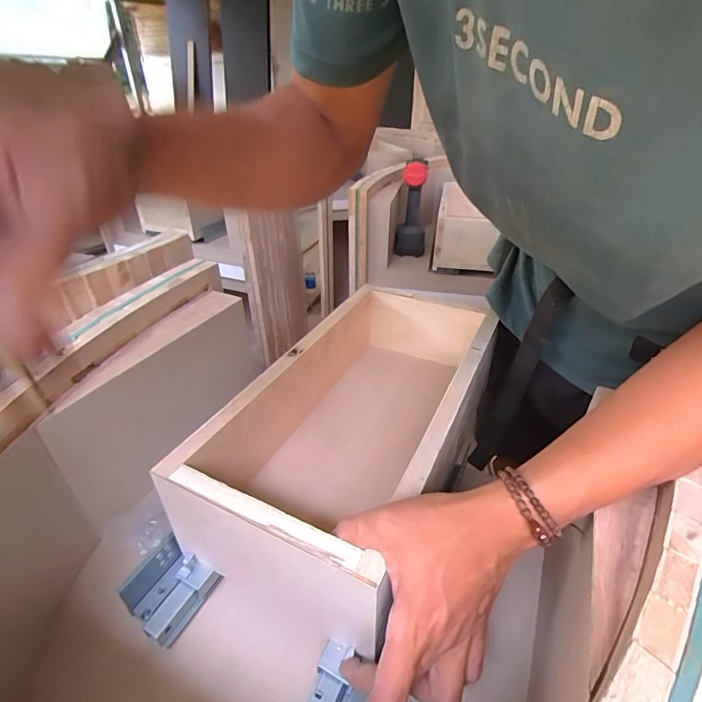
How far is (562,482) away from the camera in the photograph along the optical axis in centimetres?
24.7

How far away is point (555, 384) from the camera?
474mm

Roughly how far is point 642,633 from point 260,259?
114.2 centimetres

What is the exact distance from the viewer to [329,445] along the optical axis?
49.2cm

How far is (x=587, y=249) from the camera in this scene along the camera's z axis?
243 millimetres

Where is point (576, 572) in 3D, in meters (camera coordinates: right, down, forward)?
(0.151, 0.149, 0.280)

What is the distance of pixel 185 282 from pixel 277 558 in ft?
1.180

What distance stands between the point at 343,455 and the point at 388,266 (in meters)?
0.718

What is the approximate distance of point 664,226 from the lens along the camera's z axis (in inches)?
7.68

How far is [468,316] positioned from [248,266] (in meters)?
0.785

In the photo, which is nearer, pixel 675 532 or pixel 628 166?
pixel 628 166

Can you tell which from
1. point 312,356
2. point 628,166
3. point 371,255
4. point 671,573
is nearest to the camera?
point 628,166

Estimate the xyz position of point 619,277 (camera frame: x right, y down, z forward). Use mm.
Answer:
(155, -42, 241)

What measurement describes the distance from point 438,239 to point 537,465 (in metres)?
0.805

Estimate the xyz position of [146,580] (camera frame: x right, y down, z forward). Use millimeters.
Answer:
(-188, 211, 380)

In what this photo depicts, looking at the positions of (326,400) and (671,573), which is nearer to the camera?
(671,573)

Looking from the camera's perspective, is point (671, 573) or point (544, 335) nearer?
point (671, 573)

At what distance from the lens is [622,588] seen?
0.231 metres

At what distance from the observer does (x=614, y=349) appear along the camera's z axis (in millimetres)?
394

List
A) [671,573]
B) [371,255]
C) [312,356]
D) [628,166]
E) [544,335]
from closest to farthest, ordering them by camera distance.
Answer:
[628,166] → [671,573] → [544,335] → [312,356] → [371,255]

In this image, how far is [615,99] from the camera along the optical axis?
166 mm

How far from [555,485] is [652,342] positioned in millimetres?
190

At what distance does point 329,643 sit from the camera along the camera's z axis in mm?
327
